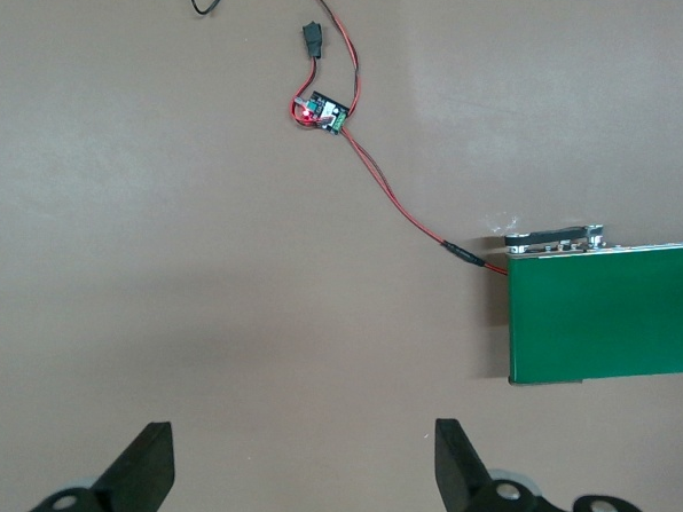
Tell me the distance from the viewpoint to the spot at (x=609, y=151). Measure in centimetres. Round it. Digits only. 55
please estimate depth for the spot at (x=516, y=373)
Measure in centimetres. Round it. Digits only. 52
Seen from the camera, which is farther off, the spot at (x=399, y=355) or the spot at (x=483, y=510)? spot at (x=399, y=355)
